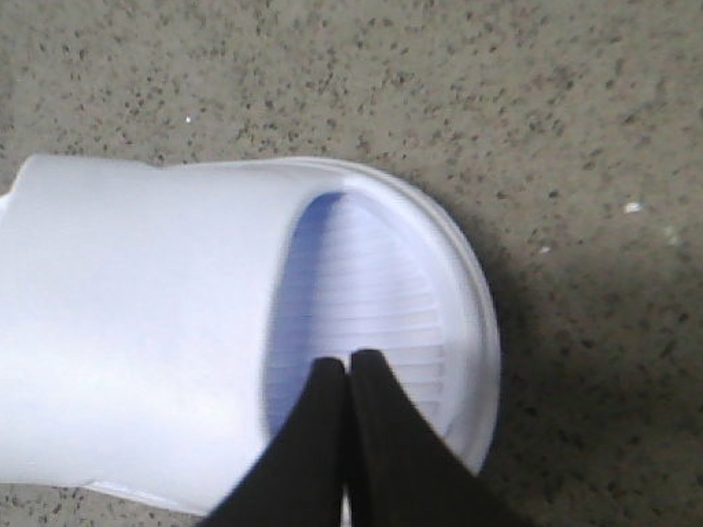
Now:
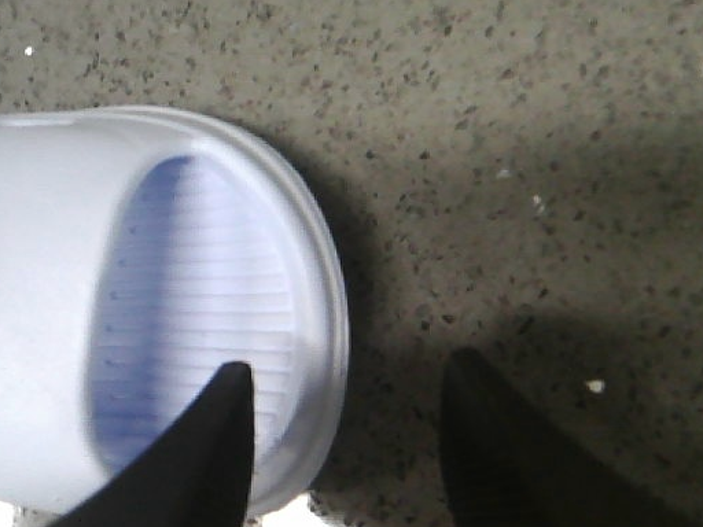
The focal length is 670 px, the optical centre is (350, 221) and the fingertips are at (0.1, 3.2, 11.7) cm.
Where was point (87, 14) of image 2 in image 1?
[240, 88]
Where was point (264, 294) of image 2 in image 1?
[414, 313]
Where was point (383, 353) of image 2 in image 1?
[524, 378]
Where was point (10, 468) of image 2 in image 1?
[192, 457]
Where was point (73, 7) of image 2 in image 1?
[228, 83]
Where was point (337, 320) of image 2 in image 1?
[488, 333]
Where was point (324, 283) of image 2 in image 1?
[474, 297]
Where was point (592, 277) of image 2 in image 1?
out of view
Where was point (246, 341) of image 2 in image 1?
[399, 356]
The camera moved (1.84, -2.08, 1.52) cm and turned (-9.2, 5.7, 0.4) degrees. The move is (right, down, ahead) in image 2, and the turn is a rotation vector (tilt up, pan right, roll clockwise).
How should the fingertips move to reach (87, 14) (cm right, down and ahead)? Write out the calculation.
In image 1: (240, 88)
Lens distortion: small
Corrected for the turn = (240, 88) rotated by (9.2, -5.7, -0.4) degrees = (162, -32)
Shift in x = 162 − 87 = 75 px
Pixels from centre = 162 − 350 = -188 px
Depth = (focal length × move right − pixels from centre × move ahead) ÷ shift = (670 × 1.84 − (-188) × 1.52) ÷ 75 = (1232.8 − (-285.76)) ÷ 75 = 1518.56 ÷ 75 = 20.2 cm
Right of the camera = (x − centre x) × depth ÷ focal length = (87 − 350) × 20.2 ÷ 670 = -7.9 cm
Down from the camera = (y − centre y) × depth ÷ focal length = (14 − 221) × 20.2 ÷ 670 = -6.2 cm
Offset = (right, down, depth) − fingertips = (-7.9, -6.2, 20.2) − (0.1, 3.2, 11.7) = (-8.0, -9.4, 8.5) cm
Is that point where the fingertips would close? no
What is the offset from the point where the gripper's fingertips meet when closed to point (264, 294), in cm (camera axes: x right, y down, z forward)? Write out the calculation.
In image 1: (414, 313)
Lens distortion: small
Corrected for the turn = (414, 313) rotated by (9.2, -5.7, -0.4) degrees = (347, 204)
Shift in y = 204 − 294 = -90 px
Pixels from centre = 204 − 221 = -17 px
Depth = (focal length × move down − pixels from centre × move ahead) ÷ shift = (670 × (-2.08) − (-17) × 1.52) ÷ (-90) = (-1393.6 − (-25.84)) ÷ (-90) = -1367.76 ÷ (-90) = 15.2 cm
Right of the camera = (x − centre x) × depth ÷ focal length = (264 − 350) × 15.2 ÷ 670 = -2.0 cm
Down from the camera = (y − centre y) × depth ÷ focal length = (294 − 221) × 15.2 ÷ 670 = 1.7 cm
Offset = (right, down, depth) − fingertips = (-2.0, 1.7, 15.2) − (0.1, 3.2, 11.7) = (-2.1, -1.5, 3.5) cm
Is that point where the fingertips would close? no
